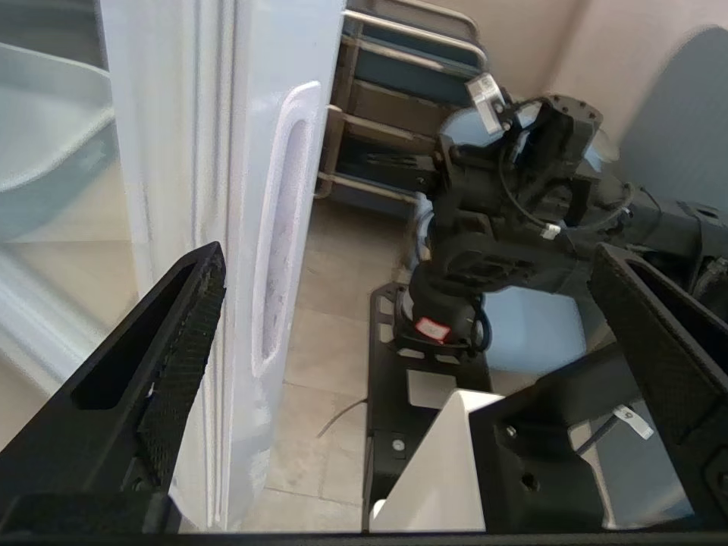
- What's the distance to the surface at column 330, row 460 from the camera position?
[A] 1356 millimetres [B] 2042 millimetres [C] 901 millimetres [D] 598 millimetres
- A
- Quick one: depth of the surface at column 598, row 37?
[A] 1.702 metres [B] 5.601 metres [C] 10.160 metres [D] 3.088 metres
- A
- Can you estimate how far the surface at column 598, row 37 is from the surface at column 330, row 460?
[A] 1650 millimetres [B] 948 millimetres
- A
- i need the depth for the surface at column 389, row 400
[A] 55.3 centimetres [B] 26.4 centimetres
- A
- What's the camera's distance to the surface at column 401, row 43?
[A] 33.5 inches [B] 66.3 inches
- B
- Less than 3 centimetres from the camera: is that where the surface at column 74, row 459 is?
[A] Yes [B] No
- B
